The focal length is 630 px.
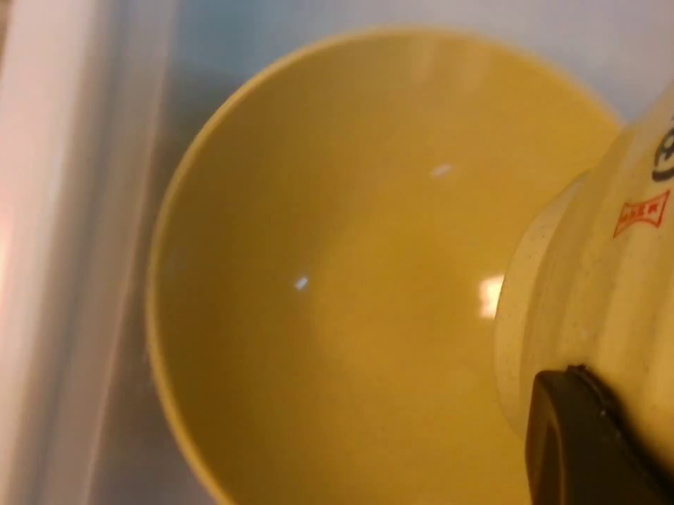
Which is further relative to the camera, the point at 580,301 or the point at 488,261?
the point at 488,261

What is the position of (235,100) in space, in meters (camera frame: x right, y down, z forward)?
(-0.034, -0.051, 0.214)

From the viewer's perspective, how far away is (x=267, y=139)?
23.4cm

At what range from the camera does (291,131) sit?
239 millimetres

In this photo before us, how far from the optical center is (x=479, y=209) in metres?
0.292

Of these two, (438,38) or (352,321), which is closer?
(438,38)

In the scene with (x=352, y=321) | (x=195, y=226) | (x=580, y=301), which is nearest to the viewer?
(x=580, y=301)

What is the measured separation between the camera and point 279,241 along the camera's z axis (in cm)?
26.8

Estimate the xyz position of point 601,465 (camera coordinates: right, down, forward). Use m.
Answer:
(0.036, 0.029, 0.086)

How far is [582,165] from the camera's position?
0.855ft

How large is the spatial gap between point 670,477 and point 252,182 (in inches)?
7.12

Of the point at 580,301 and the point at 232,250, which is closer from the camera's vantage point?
the point at 580,301

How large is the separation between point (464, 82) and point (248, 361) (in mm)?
138

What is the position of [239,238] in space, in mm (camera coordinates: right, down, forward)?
(-38, -5, 247)

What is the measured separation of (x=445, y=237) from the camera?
30.1cm

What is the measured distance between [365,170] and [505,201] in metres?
0.068

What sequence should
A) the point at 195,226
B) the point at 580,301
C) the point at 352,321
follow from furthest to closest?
the point at 352,321, the point at 195,226, the point at 580,301

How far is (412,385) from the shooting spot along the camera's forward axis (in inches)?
11.70

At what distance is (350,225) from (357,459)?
103mm

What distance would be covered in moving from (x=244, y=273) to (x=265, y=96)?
0.072 m

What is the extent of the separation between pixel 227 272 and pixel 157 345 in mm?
48

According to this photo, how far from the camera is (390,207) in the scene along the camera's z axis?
290 millimetres

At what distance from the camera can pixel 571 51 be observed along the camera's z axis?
37.7 centimetres
